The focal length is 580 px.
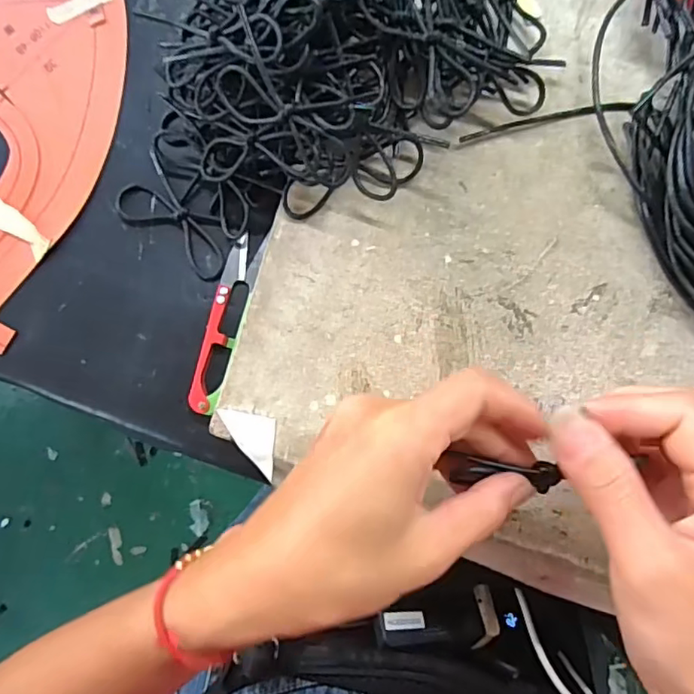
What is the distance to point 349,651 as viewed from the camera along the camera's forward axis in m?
0.340

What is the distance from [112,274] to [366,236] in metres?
0.143

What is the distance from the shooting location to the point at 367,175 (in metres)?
0.290

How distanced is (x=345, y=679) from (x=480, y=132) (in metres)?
0.314

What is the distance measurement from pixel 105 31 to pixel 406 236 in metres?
0.213

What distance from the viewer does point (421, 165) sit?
293 millimetres

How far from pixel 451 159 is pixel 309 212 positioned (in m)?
0.075

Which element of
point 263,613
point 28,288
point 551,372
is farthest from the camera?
point 28,288

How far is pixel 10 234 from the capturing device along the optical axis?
0.323 meters

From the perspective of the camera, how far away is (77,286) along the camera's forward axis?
319 millimetres

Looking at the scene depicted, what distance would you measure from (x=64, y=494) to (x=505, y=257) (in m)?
0.983

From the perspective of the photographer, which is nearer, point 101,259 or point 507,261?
point 507,261

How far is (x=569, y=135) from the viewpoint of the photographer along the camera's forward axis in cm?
29.4

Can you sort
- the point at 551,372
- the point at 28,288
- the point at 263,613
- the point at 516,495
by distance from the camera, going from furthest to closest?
the point at 28,288 > the point at 551,372 > the point at 516,495 > the point at 263,613

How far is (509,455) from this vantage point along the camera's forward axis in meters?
0.227

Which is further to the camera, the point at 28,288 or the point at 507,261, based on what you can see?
the point at 28,288

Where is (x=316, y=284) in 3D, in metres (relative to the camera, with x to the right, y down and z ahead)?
(-0.016, -0.030, 0.291)

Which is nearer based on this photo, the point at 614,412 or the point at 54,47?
the point at 614,412

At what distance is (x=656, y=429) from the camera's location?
0.202 m

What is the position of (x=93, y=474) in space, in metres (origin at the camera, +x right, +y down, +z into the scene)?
(-0.453, 0.231, 1.010)

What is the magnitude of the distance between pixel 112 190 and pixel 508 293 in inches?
8.75

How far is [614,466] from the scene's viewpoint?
7.83 inches

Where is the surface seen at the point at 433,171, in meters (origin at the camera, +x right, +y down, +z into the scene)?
(0.043, -0.086, 0.294)
